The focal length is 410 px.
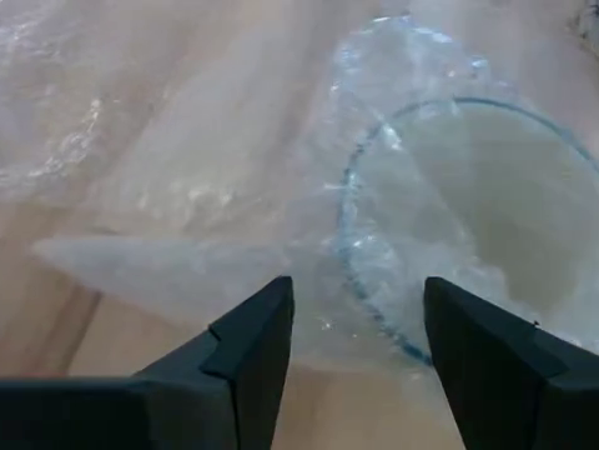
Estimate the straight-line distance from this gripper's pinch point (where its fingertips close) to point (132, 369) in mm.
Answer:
126

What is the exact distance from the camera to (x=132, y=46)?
0.817 ft

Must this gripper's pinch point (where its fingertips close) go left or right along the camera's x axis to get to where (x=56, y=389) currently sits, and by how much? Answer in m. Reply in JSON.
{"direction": "left", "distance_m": 0.038}

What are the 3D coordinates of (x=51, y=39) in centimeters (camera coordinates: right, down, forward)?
(-14.5, -10.9, 24.6)

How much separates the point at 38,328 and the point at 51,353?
0.013 metres

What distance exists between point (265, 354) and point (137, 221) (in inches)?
6.11

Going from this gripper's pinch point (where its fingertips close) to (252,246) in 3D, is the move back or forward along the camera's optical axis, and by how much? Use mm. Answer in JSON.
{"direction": "forward", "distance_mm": 100}

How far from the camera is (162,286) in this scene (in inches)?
7.78

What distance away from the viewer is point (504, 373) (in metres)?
0.066

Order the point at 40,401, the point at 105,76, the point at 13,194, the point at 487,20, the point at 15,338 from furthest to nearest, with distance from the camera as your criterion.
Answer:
the point at 487,20 → the point at 105,76 → the point at 13,194 → the point at 15,338 → the point at 40,401

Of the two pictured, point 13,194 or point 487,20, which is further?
point 487,20

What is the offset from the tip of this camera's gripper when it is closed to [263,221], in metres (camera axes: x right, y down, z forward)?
(-0.035, -0.022, 0.106)

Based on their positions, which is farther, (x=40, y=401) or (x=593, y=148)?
(x=593, y=148)

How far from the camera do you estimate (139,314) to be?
0.192m

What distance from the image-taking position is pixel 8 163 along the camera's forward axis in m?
0.214

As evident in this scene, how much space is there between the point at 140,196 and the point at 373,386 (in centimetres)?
15.0

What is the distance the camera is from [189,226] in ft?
0.689

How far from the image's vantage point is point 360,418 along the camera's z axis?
182mm

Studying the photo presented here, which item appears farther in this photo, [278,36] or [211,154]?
[278,36]

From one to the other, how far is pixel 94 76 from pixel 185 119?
0.059 metres

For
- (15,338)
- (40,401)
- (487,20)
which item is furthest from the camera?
(487,20)

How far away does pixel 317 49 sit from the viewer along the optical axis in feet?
0.857

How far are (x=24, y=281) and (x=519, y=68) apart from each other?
0.322 m

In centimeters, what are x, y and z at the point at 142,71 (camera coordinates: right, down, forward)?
(-9.2, -9.0, 24.3)

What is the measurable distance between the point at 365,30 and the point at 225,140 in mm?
127

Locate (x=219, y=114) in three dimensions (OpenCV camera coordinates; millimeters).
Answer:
(-46, -64, 236)

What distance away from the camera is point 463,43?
276mm
